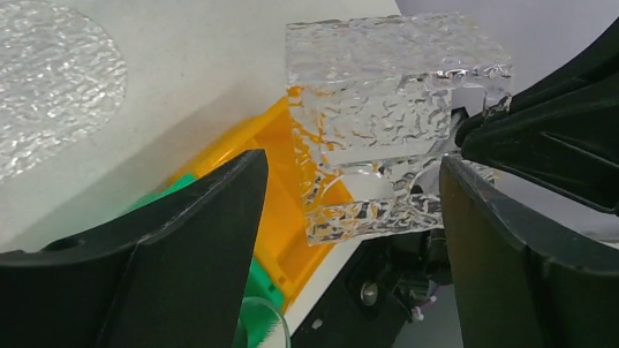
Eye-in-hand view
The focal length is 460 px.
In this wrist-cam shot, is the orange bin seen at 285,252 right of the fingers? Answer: no
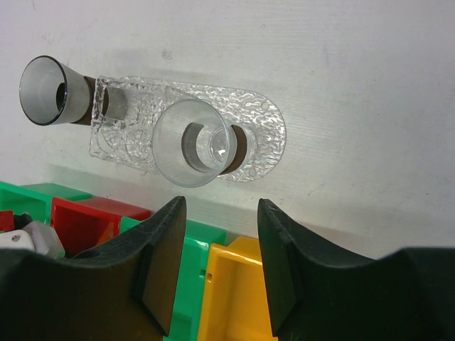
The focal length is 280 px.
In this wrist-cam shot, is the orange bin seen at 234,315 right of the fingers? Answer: yes
